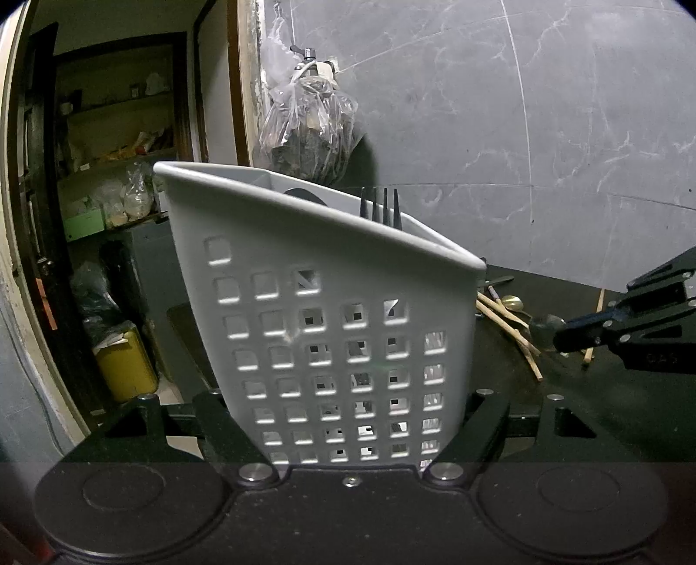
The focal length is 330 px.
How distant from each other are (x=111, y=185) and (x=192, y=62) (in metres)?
0.871

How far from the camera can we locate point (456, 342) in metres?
0.082

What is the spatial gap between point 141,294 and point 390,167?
0.974 metres

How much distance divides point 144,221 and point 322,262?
1961 mm

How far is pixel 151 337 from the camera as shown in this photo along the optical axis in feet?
4.046

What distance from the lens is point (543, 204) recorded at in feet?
1.373

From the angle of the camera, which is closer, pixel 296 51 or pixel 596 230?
pixel 596 230

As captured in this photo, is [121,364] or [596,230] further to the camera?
[121,364]

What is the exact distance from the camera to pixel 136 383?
1349 mm

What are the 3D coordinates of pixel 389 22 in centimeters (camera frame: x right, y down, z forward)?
(7.6, -56.3, 47.8)

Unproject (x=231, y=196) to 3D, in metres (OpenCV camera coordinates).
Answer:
(-0.027, -0.024, 0.067)

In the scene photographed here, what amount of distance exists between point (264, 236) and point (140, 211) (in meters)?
1.970

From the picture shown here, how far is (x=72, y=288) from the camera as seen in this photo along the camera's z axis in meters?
1.154

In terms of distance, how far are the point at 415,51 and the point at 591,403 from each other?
0.618 meters

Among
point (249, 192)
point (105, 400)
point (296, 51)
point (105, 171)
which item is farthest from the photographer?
point (105, 171)

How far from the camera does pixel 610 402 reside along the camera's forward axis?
0.610ft

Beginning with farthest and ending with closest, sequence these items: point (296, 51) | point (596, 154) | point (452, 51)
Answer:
point (296, 51) → point (452, 51) → point (596, 154)

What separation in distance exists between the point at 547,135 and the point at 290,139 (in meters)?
0.415

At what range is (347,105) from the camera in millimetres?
540

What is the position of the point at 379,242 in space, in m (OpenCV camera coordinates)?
(0.006, -0.013, 0.071)

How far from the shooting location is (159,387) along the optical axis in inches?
58.31

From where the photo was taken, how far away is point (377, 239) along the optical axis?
71 mm

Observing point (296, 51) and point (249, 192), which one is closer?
point (249, 192)
